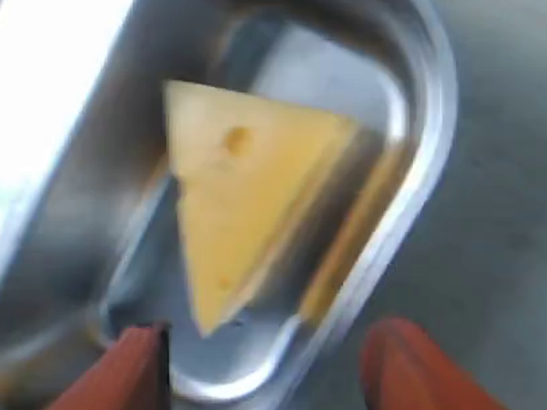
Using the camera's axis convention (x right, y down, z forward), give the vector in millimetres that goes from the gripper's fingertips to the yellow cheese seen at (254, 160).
(-6, -41, 60)

